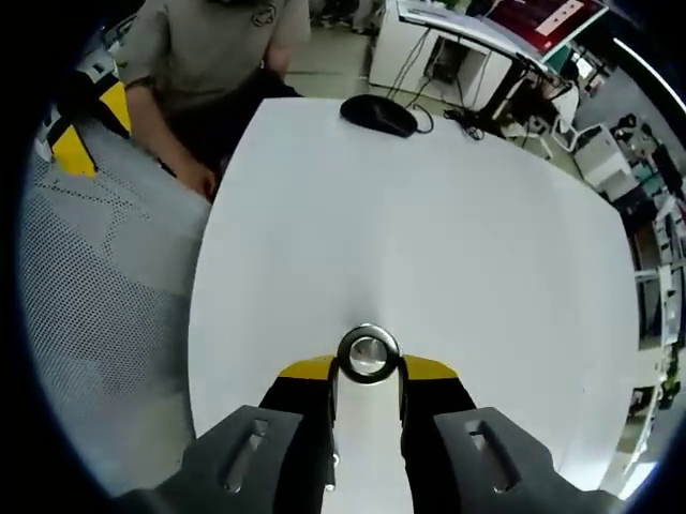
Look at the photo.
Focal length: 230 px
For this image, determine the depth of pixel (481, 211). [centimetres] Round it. 27
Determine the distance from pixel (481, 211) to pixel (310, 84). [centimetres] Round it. 192
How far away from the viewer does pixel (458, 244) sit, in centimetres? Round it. 25
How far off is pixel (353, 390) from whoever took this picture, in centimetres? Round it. 18
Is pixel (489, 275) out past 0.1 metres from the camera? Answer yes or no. yes
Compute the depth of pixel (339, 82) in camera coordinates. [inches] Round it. 59
